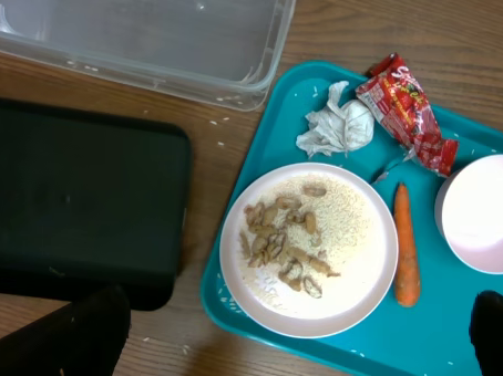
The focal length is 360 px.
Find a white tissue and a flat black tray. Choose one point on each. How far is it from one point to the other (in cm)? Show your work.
White tissue: pixel (334, 127), depth ≈ 35.9 cm
Flat black tray: pixel (57, 199), depth ≈ 37.7 cm
Gap in the image plane ≈ 30.0 cm
Depth gap = 37.7 − 35.9 = 1.8 cm
Total distance = √(gap in the image plane² + depth gap²) = √(30.0² + 1.8²) = 30.1 cm
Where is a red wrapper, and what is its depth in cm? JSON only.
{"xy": [406, 116], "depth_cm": 36.4}
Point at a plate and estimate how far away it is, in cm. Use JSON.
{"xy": [309, 249], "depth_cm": 38.0}
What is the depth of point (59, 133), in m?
0.374
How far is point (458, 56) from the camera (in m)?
0.397
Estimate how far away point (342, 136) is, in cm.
36.1
